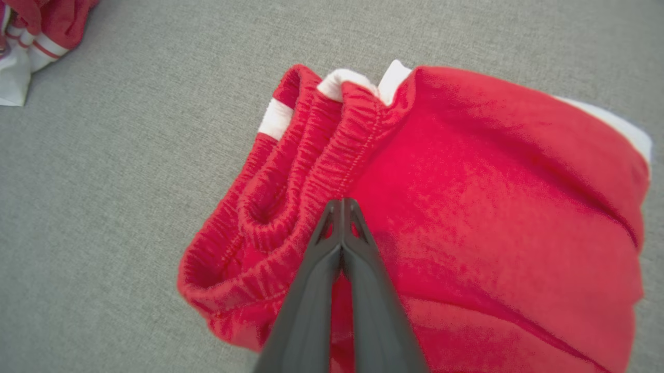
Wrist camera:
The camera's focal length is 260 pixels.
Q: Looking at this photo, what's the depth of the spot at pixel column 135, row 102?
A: approx. 17.8 centimeters
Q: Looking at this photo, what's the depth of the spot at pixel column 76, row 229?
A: approx. 16.4 centimeters
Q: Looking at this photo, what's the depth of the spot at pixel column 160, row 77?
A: approx. 18.1 centimeters
